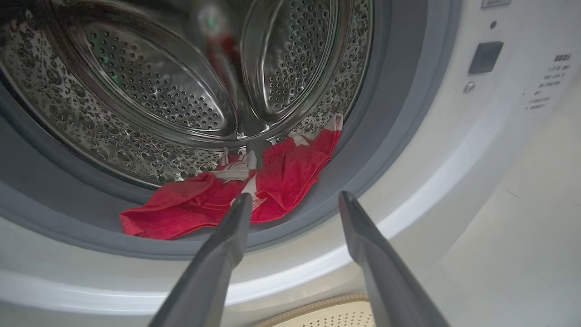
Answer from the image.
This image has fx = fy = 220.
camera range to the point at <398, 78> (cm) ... 14.7
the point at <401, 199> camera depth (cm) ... 21.7
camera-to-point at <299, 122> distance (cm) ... 47.7
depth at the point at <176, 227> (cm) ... 20.3
